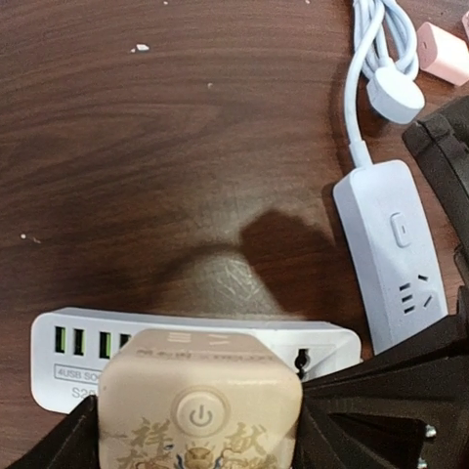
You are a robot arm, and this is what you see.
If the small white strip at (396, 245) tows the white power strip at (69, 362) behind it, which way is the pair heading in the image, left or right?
Right.
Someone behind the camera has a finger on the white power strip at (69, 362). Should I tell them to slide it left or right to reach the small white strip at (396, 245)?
Right.
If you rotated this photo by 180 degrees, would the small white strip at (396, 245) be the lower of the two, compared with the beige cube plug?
Yes.
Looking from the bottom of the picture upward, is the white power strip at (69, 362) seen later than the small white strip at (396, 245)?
No.
